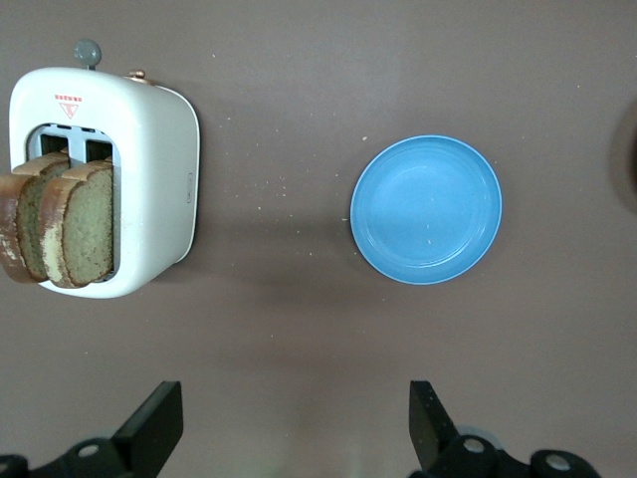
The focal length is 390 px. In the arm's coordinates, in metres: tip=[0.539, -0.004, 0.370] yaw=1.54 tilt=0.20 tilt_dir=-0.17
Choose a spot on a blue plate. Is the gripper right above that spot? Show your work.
Blue plate: at (425, 213)
Spot straight below the gripper: (321, 210)
Gap right in the image ≈ 0.140 m
Gap up in the image ≈ -0.006 m
Image right, in the arm's axes = (cos(yaw), sin(yaw)) = (cos(1.54), sin(1.54)) = (0.031, 1.000)
Image up, in the arm's axes = (-sin(yaw), cos(yaw)) = (-1.000, 0.031)
Move = gap right × image right + gap up × image up = 0.140 × (0.031, 1.000) + (-0.006) × (-1.000, 0.031) = (0.010, 0.140) m
New position = tip + move = (0.539, -0.004) + (0.010, 0.140) = (0.549, 0.136) m
Distance to move = √(0.010² + 0.140²) = 0.140 m
Lined up (within 0.02 m)? 0.140 ≥ 0.02, so no
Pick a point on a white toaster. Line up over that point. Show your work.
White toaster: at (101, 115)
Spot straight below the gripper: (321, 210)
Gap right in the image ≈ -0.192 m
Gap up in the image ≈ 0.124 m
Image right, in the arm's axes = (cos(yaw), sin(yaw)) = (cos(1.54), sin(1.54)) = (0.031, 1.000)
Image up, in the arm's axes = (-sin(yaw), cos(yaw)) = (-1.000, 0.031)
Move = gap right × image right + gap up × image up = -0.192 × (0.031, 1.000) + 0.124 × (-1.000, 0.031) = (-0.130, -0.188) m
New position = tip + move = (0.539, -0.004) + (-0.130, -0.188) = (0.409, -0.192) m
Distance to move = √((-0.130)² + (-0.188)²) = 0.229 m
Lined up before the move (within 0.02 m)? 0.229 ≥ 0.02, so no
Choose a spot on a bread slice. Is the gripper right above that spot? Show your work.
Bread slice: at (76, 211)
Spot straight below the gripper: (321, 210)
Gap right in the image ≈ -0.196 m
Gap up in the image ≈ 0.047 m
Image right, in the arm's axes = (cos(yaw), sin(yaw)) = (cos(1.54), sin(1.54)) = (0.031, 1.000)
Image up, in the arm's axes = (-sin(yaw), cos(yaw)) = (-1.000, 0.031)
Move = gap right × image right + gap up × image up = -0.196 × (0.031, 1.000) + 0.047 × (-1.000, 0.031) = (-0.053, -0.195) m
New position = tip + move = (0.539, -0.004) + (-0.053, -0.195) = (0.486, -0.199) m
Distance to move = √((-0.053)² + (-0.195)²) = 0.202 m
Lined up (within 0.02 m)? 0.202 ≥ 0.02, so no
